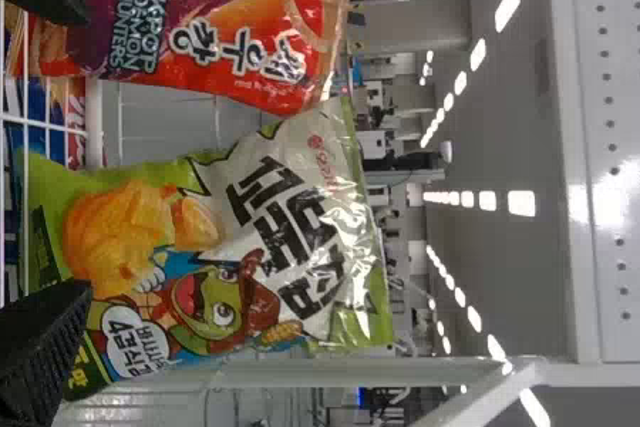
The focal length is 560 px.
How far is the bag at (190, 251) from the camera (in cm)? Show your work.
Physical size ≈ 21.3 cm
Endpoints: (30, 280), (371, 219)
Size in pixels = sqrt((371 - 30)^2 + (280 - 219)^2) = 346 px
Distance = focal length * physical size / size in pixels = 560 * 21.3 / 346 = 34.5 cm
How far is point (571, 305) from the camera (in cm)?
37.3
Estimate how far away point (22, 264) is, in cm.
37.1
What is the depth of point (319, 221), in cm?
35.3
